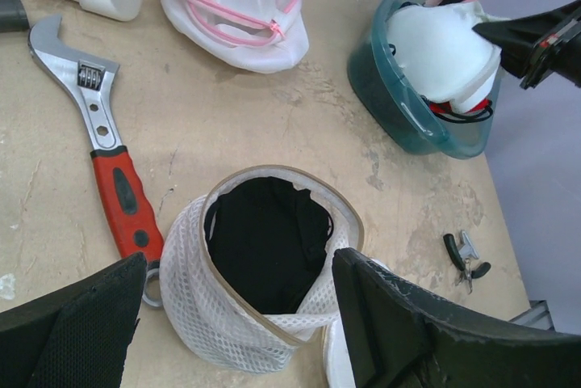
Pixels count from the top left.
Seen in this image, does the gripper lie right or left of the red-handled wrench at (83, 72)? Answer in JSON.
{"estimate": "right"}
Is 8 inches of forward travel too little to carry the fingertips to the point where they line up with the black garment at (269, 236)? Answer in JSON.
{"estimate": false}
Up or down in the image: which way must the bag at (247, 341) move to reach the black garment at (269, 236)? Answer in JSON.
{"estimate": "up"}
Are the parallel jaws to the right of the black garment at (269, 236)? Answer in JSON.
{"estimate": false}
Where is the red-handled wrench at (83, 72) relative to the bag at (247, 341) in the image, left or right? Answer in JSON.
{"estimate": "left"}
